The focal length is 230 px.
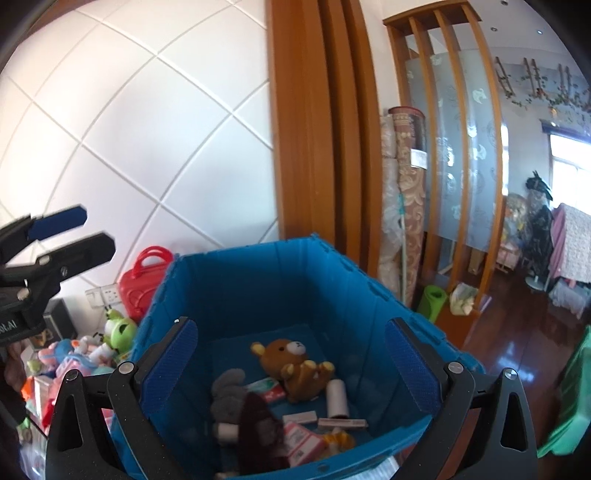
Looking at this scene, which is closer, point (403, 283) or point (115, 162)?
point (115, 162)

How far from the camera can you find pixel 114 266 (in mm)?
668

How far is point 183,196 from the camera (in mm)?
705

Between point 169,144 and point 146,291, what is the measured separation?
48.9 cm

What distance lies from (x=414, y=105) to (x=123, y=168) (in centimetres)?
146.8

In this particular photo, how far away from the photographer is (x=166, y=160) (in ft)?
2.121

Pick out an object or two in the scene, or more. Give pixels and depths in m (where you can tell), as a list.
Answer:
- teddy bear (292,362)
- red toy case (146,284): 0.600 m
- white tube (338,399): 0.410 m
- green frog plush (120,332): 0.525 m
- grey plush (229,395)

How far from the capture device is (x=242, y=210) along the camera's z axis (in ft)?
2.606

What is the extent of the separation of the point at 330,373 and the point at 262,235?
1.810ft

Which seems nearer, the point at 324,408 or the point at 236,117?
the point at 324,408

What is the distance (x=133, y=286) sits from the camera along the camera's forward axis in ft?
1.917

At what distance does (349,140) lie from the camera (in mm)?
694

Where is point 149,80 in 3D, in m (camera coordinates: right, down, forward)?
(-0.504, -0.610, 0.515)

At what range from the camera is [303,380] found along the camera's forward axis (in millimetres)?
422

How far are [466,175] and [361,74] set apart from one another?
29.62 inches

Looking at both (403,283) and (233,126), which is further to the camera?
(403,283)

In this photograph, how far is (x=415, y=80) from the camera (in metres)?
0.898

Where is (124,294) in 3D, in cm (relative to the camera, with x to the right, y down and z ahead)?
(-52.7, 13.2, 57.4)
